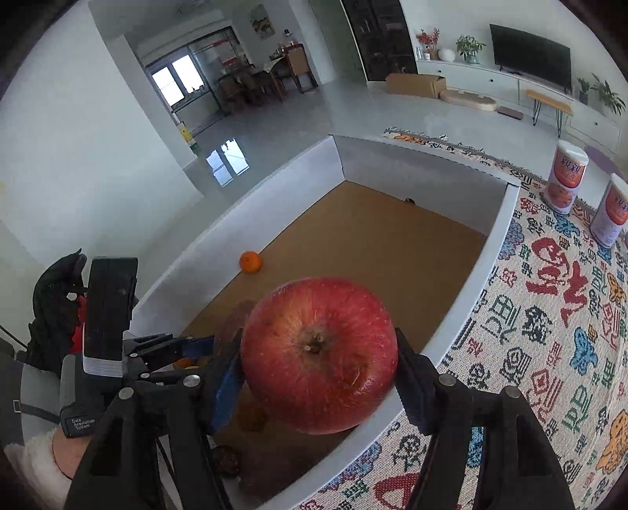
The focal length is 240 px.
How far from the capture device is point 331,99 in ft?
8.05

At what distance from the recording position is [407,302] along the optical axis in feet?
0.81

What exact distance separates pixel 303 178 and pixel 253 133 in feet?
8.71

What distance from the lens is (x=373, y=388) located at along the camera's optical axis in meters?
0.08

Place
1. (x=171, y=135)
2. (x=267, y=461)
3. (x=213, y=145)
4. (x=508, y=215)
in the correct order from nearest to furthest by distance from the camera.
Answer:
(x=508, y=215) < (x=267, y=461) < (x=171, y=135) < (x=213, y=145)

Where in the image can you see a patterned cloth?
[550, 334]

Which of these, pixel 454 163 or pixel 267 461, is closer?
pixel 267 461

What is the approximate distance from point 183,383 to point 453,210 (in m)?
0.34

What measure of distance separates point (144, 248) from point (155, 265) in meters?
0.24

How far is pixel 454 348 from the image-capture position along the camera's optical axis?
20.4 cm

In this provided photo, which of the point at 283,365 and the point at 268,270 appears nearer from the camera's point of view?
the point at 283,365

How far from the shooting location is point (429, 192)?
0.30 m

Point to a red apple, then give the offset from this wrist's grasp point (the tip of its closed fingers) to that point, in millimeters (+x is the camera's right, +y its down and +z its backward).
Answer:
[319,353], offset (0, -7, 47)

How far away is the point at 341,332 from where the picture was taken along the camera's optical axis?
0.09 m

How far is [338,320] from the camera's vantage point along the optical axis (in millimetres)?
87

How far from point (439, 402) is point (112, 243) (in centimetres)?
204.0

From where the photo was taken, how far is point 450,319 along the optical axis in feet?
0.43

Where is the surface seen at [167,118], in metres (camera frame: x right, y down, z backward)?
(-1.821, -1.848, -2.089)

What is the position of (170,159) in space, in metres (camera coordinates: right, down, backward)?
(-1.069, -0.803, -1.384)
